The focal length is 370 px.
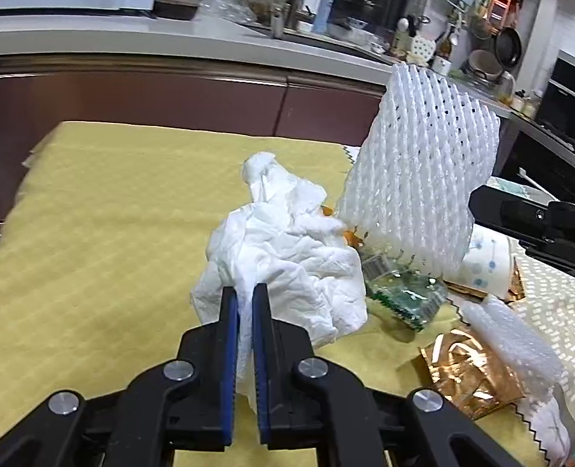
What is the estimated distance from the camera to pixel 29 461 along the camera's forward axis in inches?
2.03

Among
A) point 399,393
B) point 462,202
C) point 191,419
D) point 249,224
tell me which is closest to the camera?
point 191,419

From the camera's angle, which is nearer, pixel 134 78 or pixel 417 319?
pixel 417 319

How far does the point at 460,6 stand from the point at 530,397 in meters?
2.074

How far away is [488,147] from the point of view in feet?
0.614

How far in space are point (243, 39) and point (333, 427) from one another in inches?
28.47

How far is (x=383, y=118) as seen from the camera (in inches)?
7.84

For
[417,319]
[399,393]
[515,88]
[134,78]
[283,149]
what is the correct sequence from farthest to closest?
[515,88] > [134,78] > [283,149] > [417,319] > [399,393]

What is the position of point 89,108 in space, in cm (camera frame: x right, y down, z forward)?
(-33.0, -20.7, 53.5)

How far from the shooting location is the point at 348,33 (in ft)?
4.299

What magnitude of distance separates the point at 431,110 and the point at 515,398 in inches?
7.98

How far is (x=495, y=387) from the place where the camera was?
21.6 centimetres

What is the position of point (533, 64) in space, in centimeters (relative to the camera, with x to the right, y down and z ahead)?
(149.9, -93.6, 167.7)

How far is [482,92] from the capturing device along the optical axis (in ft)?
5.774

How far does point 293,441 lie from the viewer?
0.072 m

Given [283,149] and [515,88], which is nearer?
[283,149]

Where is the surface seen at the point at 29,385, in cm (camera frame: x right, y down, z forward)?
(-12.3, 7.9, 13.9)

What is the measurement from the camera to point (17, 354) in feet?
0.487

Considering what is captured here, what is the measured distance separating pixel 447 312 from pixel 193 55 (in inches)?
22.12

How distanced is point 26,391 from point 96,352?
4.6 cm

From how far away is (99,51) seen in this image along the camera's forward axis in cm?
48.1

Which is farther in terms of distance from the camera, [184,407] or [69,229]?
[69,229]

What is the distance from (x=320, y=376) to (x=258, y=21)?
1.216 m
